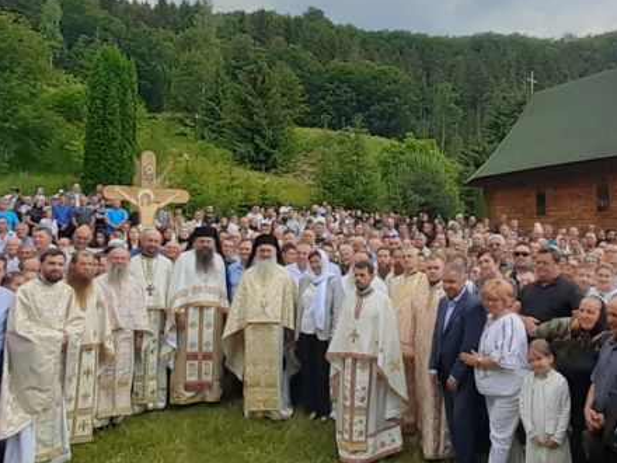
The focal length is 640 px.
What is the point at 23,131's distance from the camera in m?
29.4

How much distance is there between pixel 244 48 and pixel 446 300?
57039mm

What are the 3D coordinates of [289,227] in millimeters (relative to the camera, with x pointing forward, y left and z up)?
(14630, 367, 94)

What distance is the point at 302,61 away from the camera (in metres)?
70.7

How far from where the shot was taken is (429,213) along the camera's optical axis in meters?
30.0

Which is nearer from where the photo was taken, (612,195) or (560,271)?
(560,271)

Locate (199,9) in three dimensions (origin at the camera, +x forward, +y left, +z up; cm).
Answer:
(7946, 1289, 2716)

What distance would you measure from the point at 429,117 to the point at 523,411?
68.6m

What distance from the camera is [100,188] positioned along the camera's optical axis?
14.1 metres

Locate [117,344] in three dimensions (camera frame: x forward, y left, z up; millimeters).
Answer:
(7122, 1978, -1180)

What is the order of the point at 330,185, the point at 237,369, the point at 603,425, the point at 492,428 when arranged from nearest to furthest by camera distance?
the point at 603,425 < the point at 492,428 < the point at 237,369 < the point at 330,185

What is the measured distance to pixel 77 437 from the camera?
6.45 metres

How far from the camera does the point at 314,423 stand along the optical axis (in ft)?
23.1

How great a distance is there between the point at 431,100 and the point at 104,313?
2693 inches

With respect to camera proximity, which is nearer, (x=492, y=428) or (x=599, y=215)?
(x=492, y=428)

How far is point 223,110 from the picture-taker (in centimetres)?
4032

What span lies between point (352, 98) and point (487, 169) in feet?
137

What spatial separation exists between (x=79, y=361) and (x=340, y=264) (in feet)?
11.3

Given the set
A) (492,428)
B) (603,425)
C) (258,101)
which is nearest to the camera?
(603,425)

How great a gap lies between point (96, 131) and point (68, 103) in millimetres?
8164

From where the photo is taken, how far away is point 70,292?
593cm

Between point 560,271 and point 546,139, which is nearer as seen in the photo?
point 560,271

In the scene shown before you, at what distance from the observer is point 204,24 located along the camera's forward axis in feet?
219
